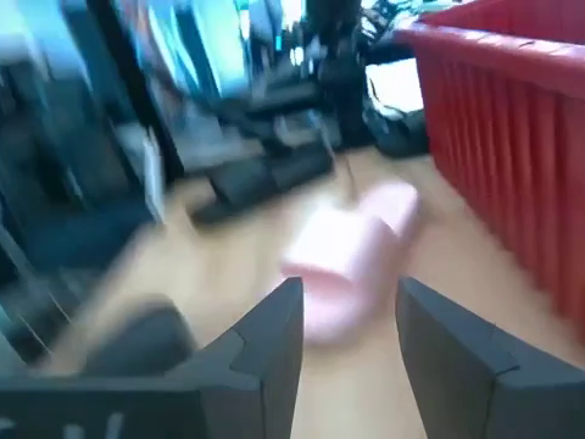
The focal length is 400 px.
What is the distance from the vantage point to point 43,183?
81.3cm

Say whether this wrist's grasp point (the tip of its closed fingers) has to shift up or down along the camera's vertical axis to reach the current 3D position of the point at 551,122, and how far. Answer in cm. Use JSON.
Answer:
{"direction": "up", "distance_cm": 7.4}

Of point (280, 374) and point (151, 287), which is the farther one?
point (151, 287)

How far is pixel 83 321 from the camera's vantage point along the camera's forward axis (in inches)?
18.09

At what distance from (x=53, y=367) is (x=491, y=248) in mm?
446

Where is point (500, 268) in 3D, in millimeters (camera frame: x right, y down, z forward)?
(190, 45, 349)

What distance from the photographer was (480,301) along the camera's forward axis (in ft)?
1.055

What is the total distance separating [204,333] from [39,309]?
0.170m

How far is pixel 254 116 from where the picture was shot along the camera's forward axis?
1.074 meters

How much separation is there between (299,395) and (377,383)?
5.8 centimetres

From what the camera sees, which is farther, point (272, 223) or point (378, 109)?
point (378, 109)

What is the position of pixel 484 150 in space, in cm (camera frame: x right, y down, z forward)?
(17.2, -6.2, 34.5)

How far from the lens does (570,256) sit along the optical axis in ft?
0.775

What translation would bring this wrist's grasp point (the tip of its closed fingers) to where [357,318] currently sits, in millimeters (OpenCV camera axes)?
(38, 64, 221)

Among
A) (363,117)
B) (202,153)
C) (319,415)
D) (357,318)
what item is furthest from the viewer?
(202,153)

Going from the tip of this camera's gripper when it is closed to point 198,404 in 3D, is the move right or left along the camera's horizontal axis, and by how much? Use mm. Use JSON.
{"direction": "left", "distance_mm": 26}

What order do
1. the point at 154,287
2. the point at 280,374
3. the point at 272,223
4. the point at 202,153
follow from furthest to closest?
1. the point at 202,153
2. the point at 272,223
3. the point at 154,287
4. the point at 280,374

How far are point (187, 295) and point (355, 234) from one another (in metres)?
0.210

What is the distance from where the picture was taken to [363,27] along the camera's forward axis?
0.544 m

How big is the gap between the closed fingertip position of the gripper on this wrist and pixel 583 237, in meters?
0.183

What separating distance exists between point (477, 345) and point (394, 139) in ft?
2.058

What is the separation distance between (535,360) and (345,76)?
2.249 ft

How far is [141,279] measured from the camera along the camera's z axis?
51.1cm

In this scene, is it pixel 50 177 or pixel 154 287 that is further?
pixel 50 177

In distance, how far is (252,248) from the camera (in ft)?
1.664

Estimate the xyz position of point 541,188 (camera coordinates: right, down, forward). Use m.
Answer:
(0.165, -0.021, 0.250)

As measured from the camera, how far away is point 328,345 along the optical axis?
32.6 cm
